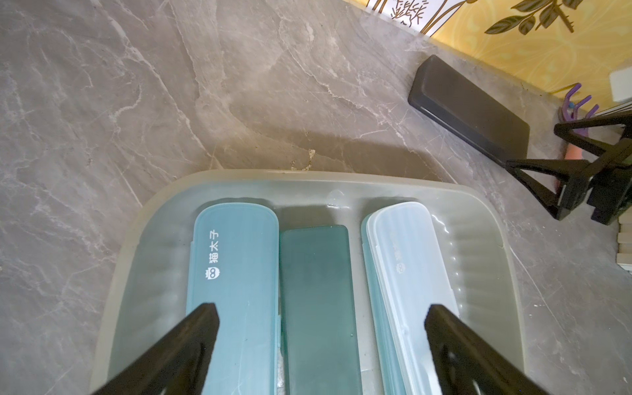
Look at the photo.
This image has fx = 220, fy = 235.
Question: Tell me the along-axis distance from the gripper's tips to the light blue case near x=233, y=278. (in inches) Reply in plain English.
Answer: 3.0 inches in the pointing direction.

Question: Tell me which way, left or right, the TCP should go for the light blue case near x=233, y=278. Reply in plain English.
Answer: The light blue case near x=233, y=278? left.

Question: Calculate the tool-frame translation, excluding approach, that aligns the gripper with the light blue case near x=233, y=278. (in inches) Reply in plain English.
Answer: Go 2.8 inches left and 2.4 inches down.

